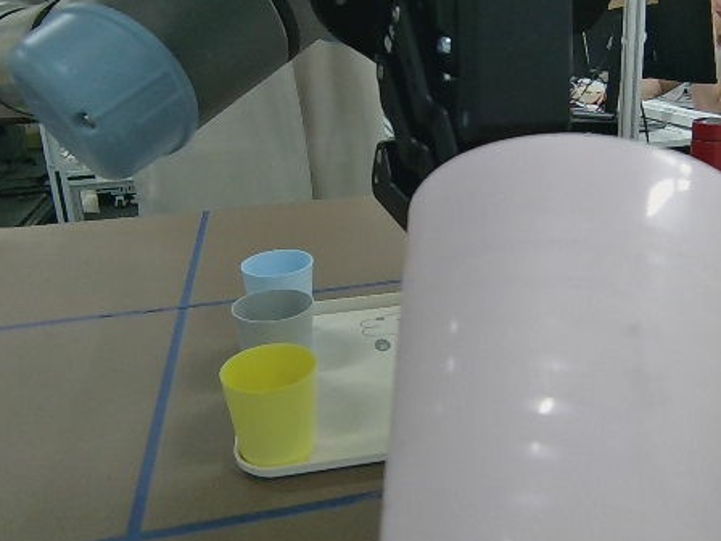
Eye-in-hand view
Let's figure out how wide the IKEA cup at [285, 412] is. Report lengths in centimetres. No need to be exact.
Answer: 7
Okay, the light blue cup at [276, 269] versus the IKEA cup at [285, 412]: which one's closer to the camera?
Answer: IKEA cup
how long the IKEA cup at [285, 412] in real life
Report lengths in centimetres. No need to be exact.
Answer: 10
The light blue cup at [276, 269] is how far from the IKEA cup at [285, 412] (centimetres)? No need to be exact.
Answer: 27
